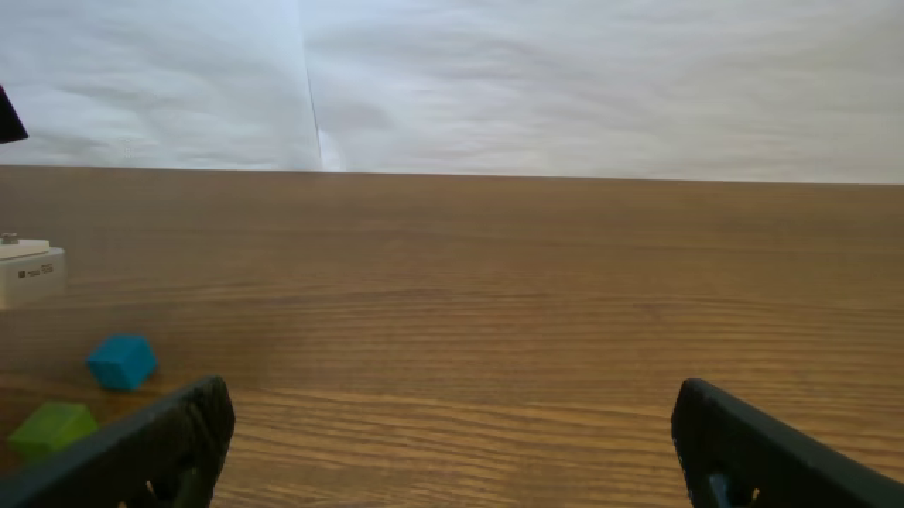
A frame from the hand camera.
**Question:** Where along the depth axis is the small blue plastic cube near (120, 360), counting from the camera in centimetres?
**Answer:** 31.1 centimeters

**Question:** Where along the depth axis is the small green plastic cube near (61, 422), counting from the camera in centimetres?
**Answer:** 26.4 centimeters

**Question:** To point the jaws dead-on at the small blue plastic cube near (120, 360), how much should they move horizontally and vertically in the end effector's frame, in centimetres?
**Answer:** left: 22.7 centimeters; down: 13.4 centimeters

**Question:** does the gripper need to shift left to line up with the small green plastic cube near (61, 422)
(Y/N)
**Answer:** Y

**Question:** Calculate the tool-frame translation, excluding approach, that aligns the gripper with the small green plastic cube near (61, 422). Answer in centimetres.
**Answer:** left: 22.6 centimeters; down: 13.4 centimeters

